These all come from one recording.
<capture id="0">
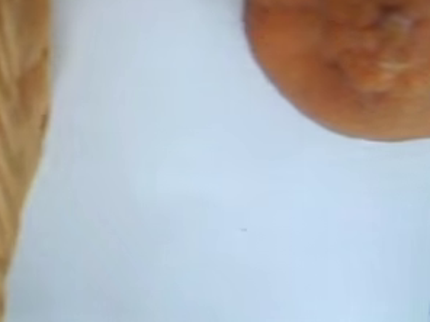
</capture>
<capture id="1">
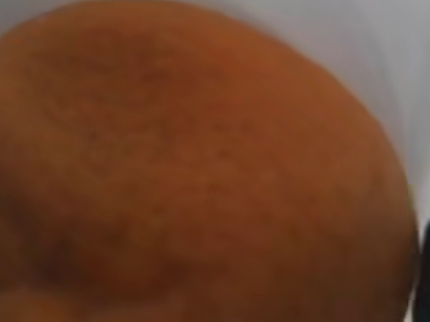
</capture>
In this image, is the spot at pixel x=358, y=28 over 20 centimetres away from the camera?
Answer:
no
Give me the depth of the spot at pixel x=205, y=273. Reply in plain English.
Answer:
9.2 centimetres, roughly.
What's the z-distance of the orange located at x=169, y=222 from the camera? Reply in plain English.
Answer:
9.3 centimetres, roughly.
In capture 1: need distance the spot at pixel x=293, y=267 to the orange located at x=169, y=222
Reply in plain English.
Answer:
approx 1.8 centimetres
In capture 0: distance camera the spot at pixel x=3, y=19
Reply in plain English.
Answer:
Close to 14.9 centimetres.
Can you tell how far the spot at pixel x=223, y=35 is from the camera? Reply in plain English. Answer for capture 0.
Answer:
Depth: 23.2 centimetres.
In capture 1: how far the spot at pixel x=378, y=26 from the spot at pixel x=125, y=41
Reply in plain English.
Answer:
Around 4.0 centimetres, point to point.
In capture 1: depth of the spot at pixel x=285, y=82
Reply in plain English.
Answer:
Approximately 10.7 centimetres.
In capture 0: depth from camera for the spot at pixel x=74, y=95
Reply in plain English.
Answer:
Roughly 25.0 centimetres from the viewpoint.
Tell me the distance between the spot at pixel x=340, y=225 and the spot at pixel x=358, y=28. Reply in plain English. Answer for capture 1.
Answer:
My estimate is 3.3 centimetres.
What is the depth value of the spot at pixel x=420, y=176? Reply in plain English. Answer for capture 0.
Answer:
Estimated at 24.8 centimetres.
